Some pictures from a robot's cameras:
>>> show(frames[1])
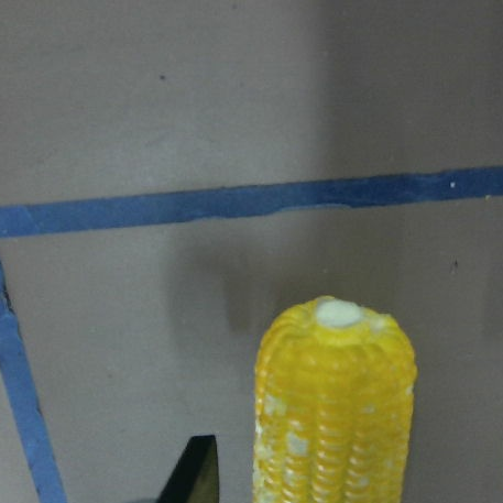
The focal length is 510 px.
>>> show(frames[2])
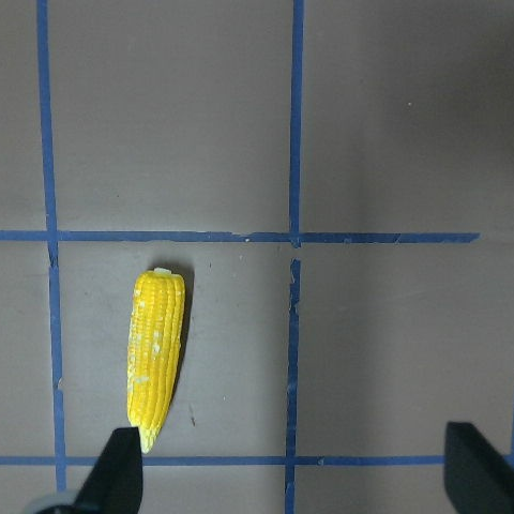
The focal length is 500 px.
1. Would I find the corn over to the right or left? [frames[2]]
left
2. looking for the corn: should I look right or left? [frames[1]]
right
